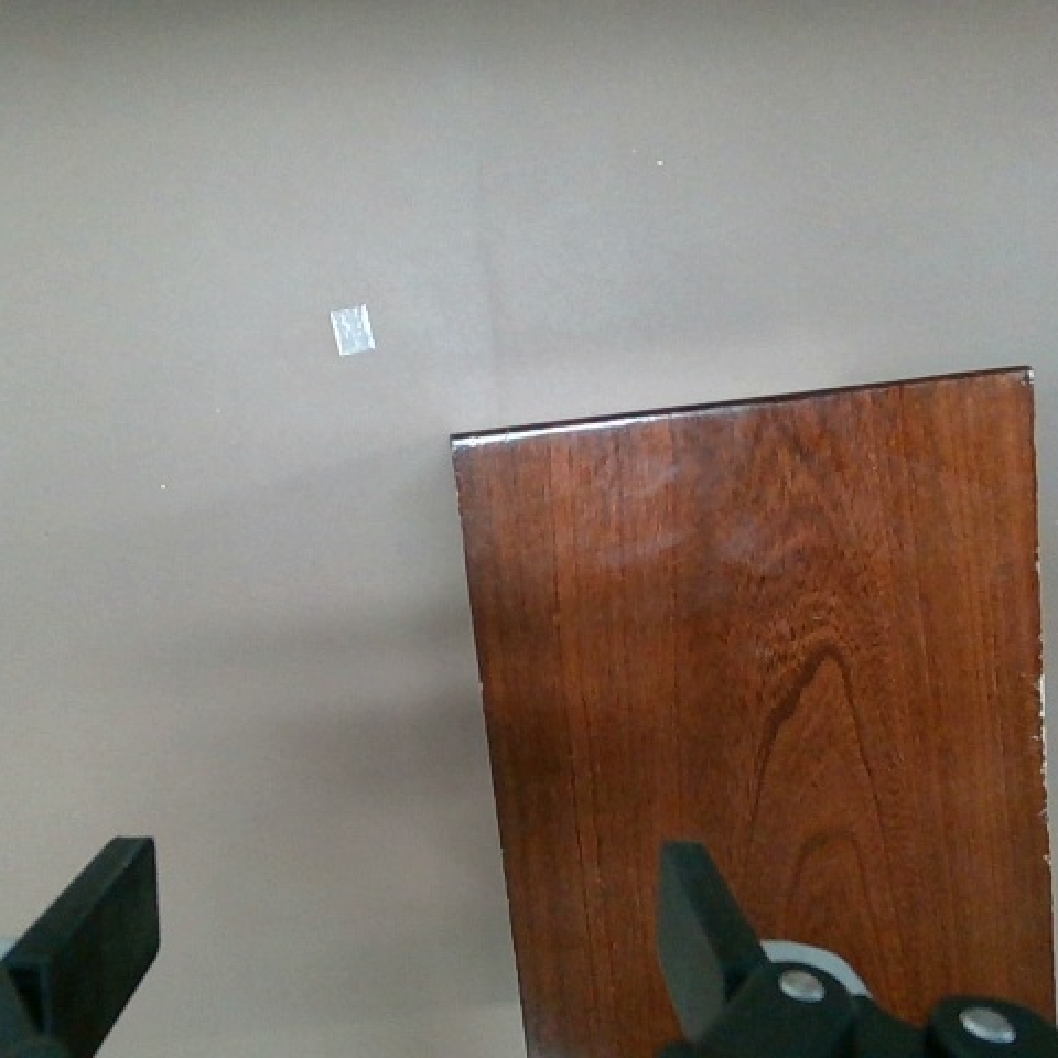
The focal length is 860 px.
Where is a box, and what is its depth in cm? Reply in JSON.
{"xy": [765, 706], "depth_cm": 38.3}
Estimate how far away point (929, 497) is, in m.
0.372
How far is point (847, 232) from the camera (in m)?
0.559
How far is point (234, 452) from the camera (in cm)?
57.4
